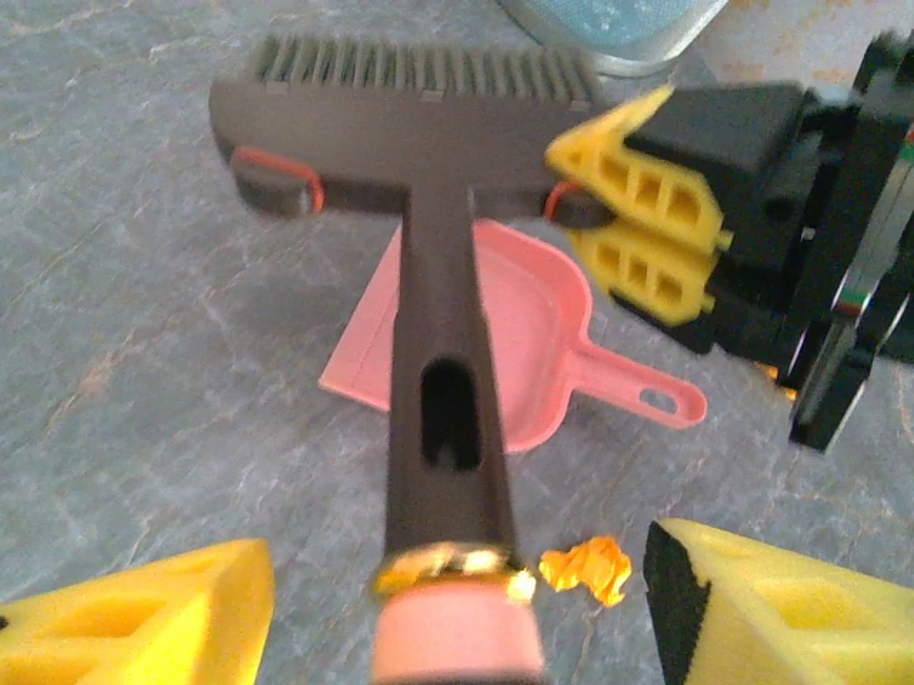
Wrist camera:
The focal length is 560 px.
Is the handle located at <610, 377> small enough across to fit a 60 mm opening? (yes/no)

yes

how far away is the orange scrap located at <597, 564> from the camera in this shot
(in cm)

approx. 29.5 cm

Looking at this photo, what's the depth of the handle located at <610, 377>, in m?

approx. 0.325 m

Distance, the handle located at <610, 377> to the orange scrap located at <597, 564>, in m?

approx. 0.103 m

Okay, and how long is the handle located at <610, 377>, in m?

approx. 0.077 m

